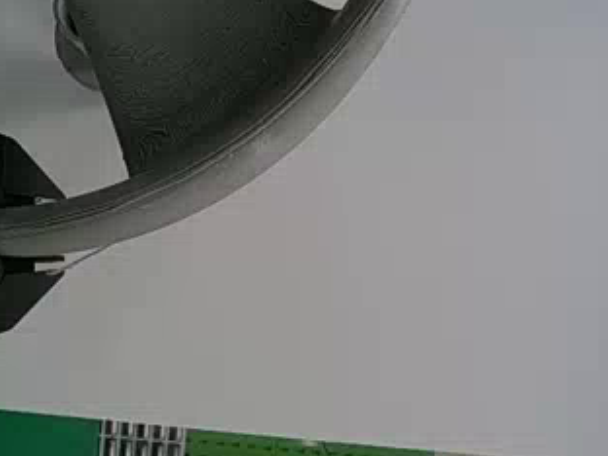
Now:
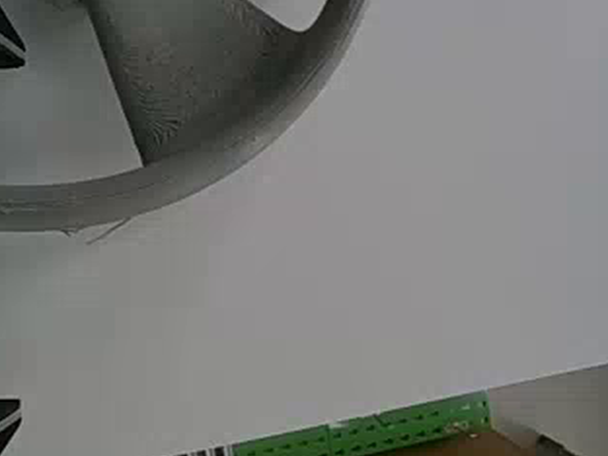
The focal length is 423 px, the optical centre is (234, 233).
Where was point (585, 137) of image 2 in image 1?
[476, 280]
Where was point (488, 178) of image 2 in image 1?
[390, 291]
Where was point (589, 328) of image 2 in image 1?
[437, 422]
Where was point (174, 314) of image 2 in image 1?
[134, 324]
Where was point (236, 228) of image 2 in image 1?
[193, 277]
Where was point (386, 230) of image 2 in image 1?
[301, 308]
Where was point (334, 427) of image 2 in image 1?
[283, 441]
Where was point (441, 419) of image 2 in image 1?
out of view
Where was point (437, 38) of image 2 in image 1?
[380, 178]
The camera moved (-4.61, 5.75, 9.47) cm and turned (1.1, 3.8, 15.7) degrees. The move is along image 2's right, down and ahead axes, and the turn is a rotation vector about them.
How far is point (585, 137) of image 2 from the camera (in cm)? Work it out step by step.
In image 1: (476, 280)
Lens distortion: too large to triangulate
Estimated depth ~ 27.7 cm
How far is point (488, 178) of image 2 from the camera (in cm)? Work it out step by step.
In image 1: (390, 291)
Lens distortion: small
With the camera's turn undone = (390, 291) rotated by (-1.1, -3.8, -15.7) degrees = (370, 258)
Shift in x = 370 - 488 = -118 px
Pixels from centre = 370 - 234 = 136 px
Depth = (focal length * move right - pixels from centre * move ahead) / shift = (423 * (-4.61) - 136 * 9.47) / (-118) = (-1950.03 - 1287.92) / (-118) = -3237.95 / (-118) = 27.4 cm
